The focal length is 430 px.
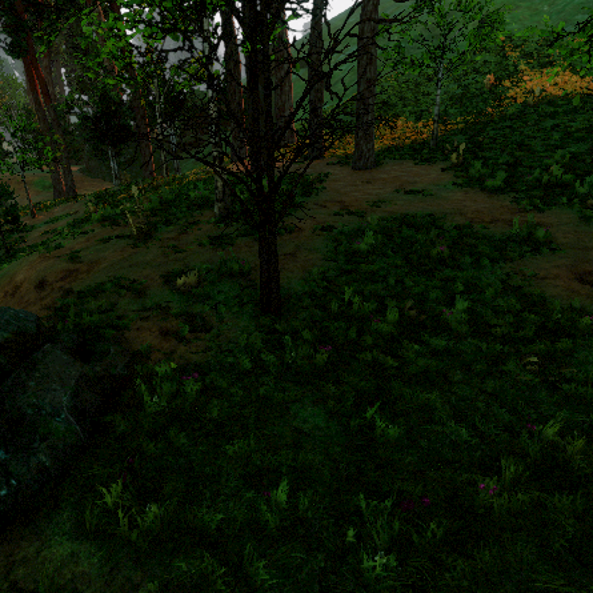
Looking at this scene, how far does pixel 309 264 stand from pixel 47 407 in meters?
4.74

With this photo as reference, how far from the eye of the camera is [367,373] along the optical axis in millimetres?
4566

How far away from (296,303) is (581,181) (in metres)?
8.89

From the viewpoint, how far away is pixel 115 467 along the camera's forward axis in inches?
137

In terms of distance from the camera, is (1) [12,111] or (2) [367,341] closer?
(2) [367,341]

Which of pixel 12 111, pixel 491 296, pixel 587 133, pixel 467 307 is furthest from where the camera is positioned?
pixel 12 111

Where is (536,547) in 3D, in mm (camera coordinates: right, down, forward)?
(1573, 1655, 2711)

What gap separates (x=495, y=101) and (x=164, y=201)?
18.0 m

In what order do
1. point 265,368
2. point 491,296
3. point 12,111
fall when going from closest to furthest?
point 265,368 → point 491,296 → point 12,111

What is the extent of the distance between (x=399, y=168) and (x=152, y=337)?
11990 mm

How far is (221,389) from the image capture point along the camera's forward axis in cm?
435

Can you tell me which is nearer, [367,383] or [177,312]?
[367,383]

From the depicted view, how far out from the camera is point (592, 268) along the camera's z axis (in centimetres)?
677

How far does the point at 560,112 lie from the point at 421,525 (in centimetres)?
1891

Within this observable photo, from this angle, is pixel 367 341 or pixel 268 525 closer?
pixel 268 525

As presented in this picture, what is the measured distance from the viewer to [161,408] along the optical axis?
3.97m

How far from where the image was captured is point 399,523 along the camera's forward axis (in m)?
2.73

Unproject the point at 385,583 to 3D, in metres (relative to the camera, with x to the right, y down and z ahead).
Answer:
(0.53, 1.71, 2.40)

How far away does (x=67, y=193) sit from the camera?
30.4 m

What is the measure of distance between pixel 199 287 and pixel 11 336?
9.97 ft

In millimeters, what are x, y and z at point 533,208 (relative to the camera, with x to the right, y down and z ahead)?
(5203, -1876, 9855)

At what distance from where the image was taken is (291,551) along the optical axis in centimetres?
277

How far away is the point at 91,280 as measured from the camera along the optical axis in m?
7.73
